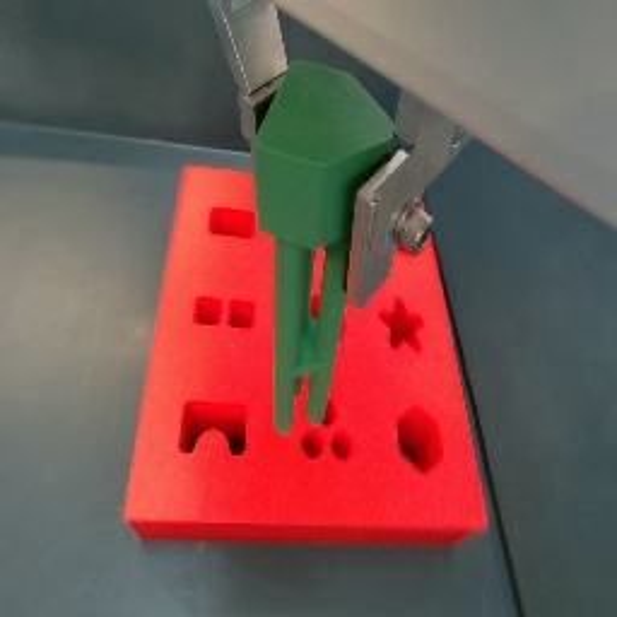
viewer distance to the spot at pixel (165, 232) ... 14.5 inches.
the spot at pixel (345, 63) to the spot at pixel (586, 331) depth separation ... 4.1 inches.
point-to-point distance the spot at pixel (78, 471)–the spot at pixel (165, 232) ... 7.0 inches.
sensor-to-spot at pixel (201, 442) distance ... 9.4 inches.
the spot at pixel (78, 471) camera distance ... 10.5 inches.
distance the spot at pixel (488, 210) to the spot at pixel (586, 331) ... 5.2 inches.
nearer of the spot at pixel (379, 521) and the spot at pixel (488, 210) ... The spot at pixel (379, 521).
